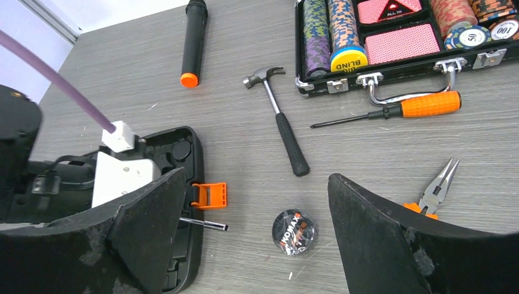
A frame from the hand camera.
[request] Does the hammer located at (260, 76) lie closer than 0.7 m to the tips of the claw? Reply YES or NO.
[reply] YES
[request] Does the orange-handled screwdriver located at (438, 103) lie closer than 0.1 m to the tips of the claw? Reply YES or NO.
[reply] NO
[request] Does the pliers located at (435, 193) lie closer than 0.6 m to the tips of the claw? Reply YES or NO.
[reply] YES
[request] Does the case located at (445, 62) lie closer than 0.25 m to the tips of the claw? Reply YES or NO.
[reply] NO
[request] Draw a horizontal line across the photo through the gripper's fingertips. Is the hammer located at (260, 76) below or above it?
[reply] above
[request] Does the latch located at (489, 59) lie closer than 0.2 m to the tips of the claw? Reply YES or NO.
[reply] NO
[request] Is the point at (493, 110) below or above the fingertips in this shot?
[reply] above
